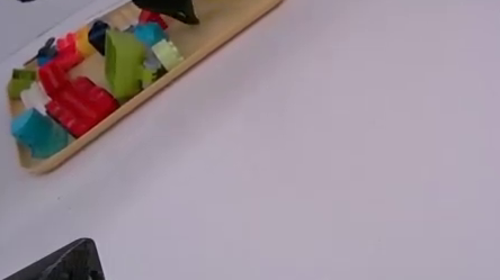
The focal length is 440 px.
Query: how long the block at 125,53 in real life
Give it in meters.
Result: 0.07 m
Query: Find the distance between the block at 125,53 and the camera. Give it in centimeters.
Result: 49 cm
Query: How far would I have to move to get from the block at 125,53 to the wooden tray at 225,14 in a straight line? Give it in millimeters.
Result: 146 mm
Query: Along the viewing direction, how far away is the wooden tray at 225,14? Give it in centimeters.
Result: 58 cm
